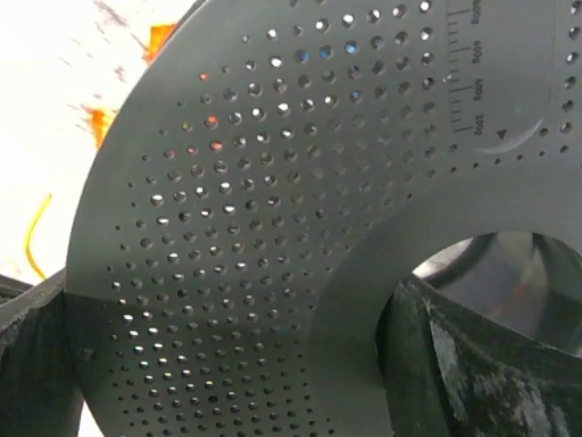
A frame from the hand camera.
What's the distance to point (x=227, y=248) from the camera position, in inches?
about 4.1 in

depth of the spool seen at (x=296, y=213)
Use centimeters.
about 10.4 cm

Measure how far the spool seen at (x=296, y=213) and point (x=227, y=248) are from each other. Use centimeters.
about 1.6 cm

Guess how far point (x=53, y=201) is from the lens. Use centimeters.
about 48.5 cm

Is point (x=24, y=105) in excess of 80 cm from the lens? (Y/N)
N

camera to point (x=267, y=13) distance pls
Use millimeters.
about 87 mm

